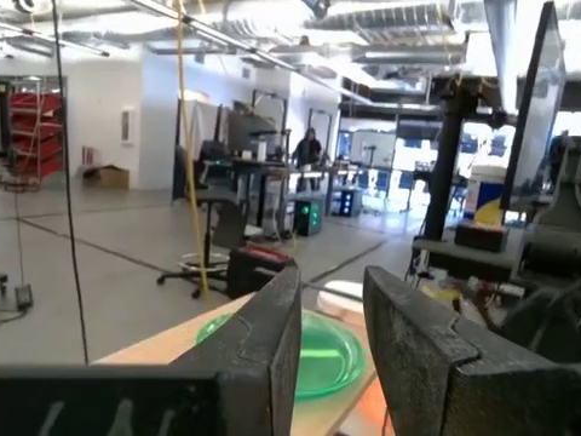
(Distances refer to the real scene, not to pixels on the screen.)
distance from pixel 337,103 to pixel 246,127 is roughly 5.9 feet
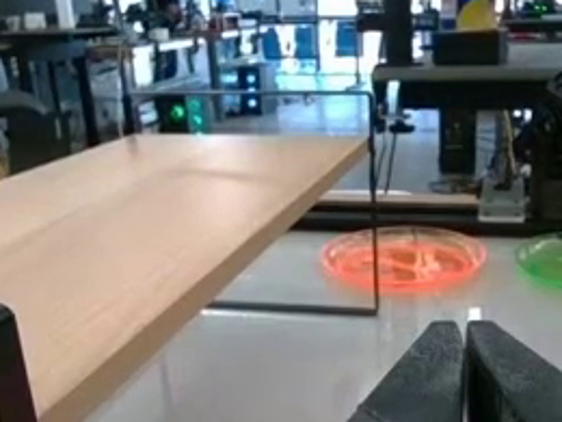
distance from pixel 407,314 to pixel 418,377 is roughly 1.6 feet
